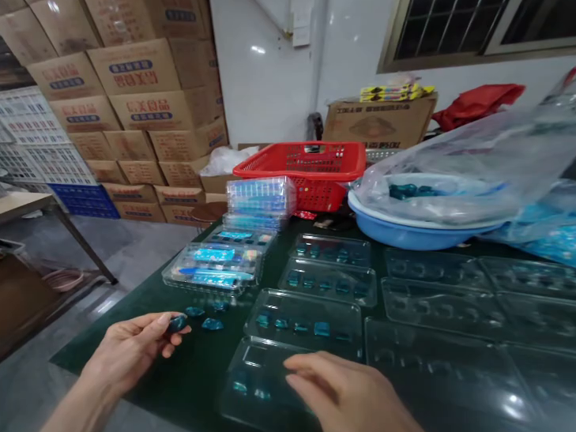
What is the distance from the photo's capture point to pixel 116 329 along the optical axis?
0.764 feet

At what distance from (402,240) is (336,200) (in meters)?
0.228

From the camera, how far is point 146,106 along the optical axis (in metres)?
1.326

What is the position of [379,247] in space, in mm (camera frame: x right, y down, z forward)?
(186, 90, 566)

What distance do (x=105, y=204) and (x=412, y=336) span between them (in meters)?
2.585

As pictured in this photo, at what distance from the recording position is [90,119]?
143.8cm

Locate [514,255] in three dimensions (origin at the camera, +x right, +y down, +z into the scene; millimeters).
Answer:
(434, 108, 580)

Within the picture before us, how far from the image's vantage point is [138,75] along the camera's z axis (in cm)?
120.0

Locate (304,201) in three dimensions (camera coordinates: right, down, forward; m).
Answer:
(0.037, -0.049, 0.686)

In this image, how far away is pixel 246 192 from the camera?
1.923 ft

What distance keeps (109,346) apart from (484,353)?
1.436ft

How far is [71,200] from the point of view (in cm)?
215.5

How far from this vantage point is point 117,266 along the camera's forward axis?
4.879 feet

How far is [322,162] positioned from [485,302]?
38.99 inches

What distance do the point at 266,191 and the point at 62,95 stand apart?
1.774 meters

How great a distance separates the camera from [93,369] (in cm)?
19.0

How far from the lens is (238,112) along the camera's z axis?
1981mm

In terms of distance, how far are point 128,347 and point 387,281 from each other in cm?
41.1
